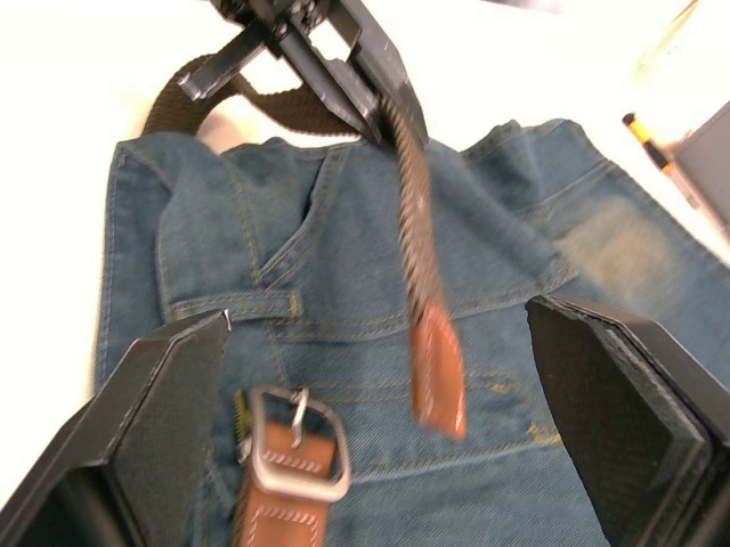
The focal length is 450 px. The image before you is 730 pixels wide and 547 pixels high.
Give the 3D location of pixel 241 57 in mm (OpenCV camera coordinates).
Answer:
(-53, -91, 191)

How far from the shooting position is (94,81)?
0.283 meters

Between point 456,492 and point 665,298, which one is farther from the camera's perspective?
point 665,298

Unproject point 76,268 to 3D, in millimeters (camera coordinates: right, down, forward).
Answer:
(-136, -1, 210)

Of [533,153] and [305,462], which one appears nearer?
[305,462]

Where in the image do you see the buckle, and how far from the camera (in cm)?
[297,450], 17.1 cm

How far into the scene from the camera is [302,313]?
22.6 centimetres

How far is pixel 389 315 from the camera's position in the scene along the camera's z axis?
251mm

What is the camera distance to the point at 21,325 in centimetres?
18.7

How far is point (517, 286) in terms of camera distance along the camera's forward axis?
30.0 cm

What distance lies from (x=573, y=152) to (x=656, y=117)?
11.00 inches

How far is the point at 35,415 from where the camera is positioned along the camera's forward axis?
0.169 metres

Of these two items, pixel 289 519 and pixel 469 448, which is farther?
pixel 469 448

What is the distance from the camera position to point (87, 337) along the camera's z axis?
7.61 inches

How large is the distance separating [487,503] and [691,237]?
0.371 meters

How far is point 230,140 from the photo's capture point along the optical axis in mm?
295

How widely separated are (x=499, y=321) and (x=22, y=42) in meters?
0.345

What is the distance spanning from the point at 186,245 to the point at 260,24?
101mm
